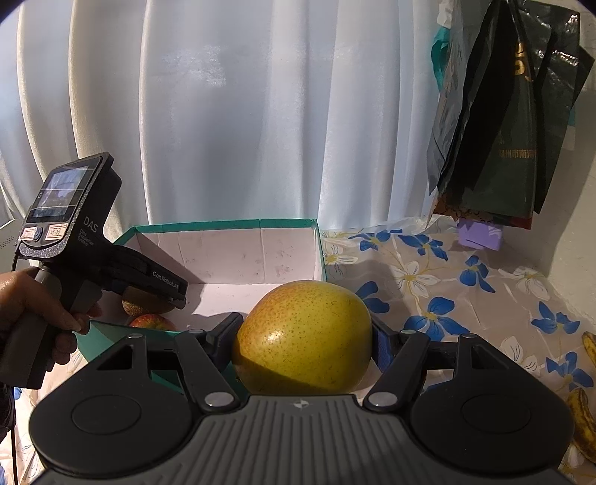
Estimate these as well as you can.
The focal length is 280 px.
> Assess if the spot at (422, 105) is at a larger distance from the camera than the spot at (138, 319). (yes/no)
Yes
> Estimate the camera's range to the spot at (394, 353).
3.6 in
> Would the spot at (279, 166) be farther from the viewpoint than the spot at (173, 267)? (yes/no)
Yes
